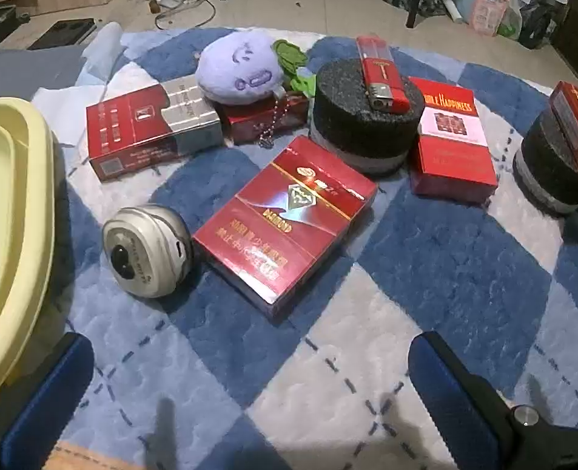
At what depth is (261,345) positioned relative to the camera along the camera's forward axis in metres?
0.201

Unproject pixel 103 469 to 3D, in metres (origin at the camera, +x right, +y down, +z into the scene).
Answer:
(-0.097, 0.129, 0.156)

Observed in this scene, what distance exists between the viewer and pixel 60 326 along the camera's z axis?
193mm

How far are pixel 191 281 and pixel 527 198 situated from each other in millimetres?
262

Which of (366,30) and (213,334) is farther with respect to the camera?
(366,30)

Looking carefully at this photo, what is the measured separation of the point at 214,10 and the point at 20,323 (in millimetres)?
1610

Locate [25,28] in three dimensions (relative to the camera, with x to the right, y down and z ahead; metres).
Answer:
(-1.257, -1.018, 1.277)

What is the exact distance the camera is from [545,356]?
198mm

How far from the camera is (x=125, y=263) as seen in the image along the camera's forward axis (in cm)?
18.4

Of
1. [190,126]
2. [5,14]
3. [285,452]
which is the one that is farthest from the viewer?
[5,14]

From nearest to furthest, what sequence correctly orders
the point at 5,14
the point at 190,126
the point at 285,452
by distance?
the point at 285,452, the point at 190,126, the point at 5,14

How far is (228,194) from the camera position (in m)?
0.243

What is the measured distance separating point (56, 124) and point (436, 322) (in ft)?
1.086

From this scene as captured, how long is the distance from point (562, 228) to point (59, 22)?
1.775m

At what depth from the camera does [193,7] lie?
4.589 feet

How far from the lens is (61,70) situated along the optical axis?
30.3cm

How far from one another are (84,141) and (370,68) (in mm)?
223

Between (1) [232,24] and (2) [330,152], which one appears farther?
(1) [232,24]

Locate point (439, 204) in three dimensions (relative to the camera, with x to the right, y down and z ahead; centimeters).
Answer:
(10.7, -2.1, 24.9)

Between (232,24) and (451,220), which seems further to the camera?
(232,24)

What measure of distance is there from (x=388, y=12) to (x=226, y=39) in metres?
1.711

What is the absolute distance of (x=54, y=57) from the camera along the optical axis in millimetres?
315

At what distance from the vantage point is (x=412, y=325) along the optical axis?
0.210m
